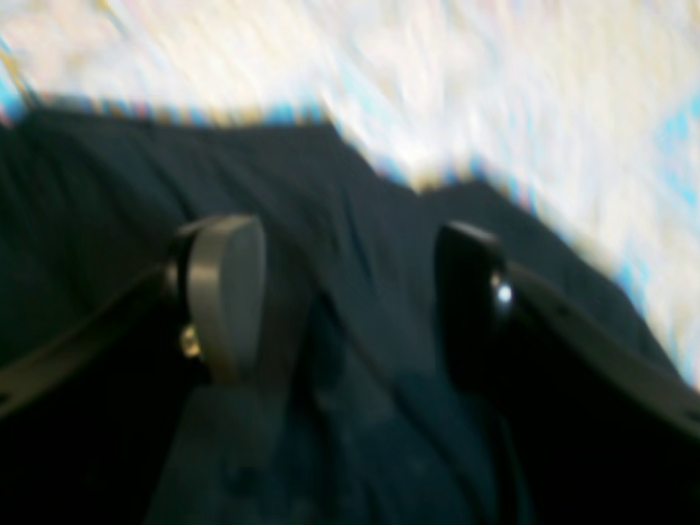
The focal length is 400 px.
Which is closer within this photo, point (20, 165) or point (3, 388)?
point (3, 388)

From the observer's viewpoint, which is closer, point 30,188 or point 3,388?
point 3,388

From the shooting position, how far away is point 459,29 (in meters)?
0.263

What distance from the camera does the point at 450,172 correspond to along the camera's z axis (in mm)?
245

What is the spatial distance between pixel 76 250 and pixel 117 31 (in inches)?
5.79

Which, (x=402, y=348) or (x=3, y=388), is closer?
(x=3, y=388)

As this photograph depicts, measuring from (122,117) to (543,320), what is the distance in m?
0.269

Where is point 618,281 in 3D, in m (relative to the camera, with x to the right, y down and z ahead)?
(0.156, 0.011, 0.235)

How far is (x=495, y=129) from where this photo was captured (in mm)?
251

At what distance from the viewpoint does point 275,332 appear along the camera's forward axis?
20.3cm

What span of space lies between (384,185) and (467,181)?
0.051m

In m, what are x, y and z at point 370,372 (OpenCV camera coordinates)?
(0.010, 0.054, 0.195)

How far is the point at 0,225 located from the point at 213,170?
131 millimetres

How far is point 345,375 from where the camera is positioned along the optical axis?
19.6 centimetres

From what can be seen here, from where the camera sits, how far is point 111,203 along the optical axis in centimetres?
23.8

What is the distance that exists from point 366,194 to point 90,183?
6.63 inches

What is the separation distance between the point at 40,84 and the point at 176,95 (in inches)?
3.48

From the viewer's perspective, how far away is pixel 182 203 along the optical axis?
0.238 metres

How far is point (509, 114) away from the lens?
0.253 m

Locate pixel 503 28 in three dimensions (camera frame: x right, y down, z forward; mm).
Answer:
(101, -154, 264)

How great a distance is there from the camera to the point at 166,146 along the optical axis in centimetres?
24.5
